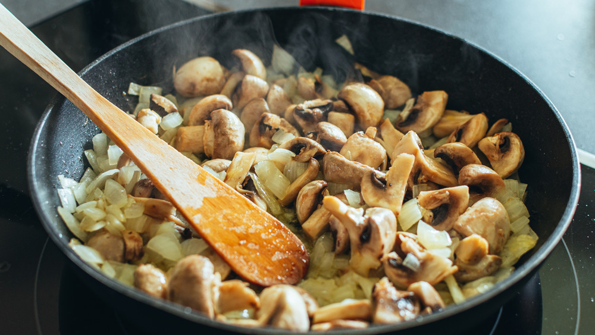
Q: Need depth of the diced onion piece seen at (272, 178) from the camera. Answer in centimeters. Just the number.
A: 31.1
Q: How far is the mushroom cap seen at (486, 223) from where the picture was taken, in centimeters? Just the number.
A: 27.5
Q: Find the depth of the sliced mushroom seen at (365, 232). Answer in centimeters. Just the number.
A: 26.0
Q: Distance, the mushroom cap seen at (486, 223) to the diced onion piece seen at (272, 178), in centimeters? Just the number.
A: 11.6
